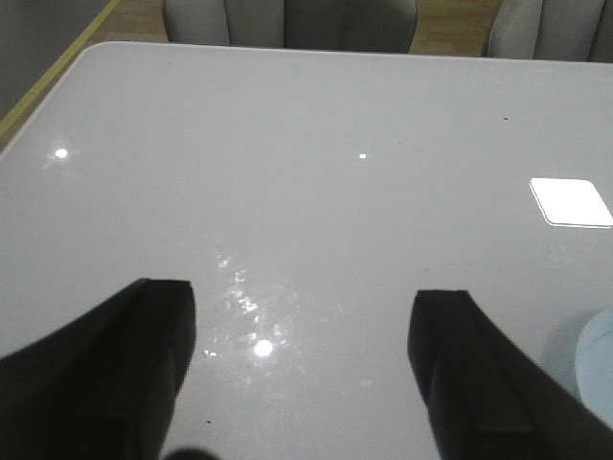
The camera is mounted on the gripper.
> I'd like the distance from the camera to point 134,404. [millimetres]
approximately 74 millimeters
> What's the straight distance from point 455,141 over to point 205,219 in millimetres?
approximately 329 millimeters
> Tell me the distance from the camera to point 376,353. [millimetres]
approximately 384 millimeters
> Work out whether point 101,432 or point 455,141 is the more distant one.
point 455,141
> Can you estimate how far point 356,26 is from point 101,432 in millimetres?
approximately 992 millimeters
> Depth ordering question: point 582,435 in front of point 205,219 relative to the camera? Return a boolean.
true
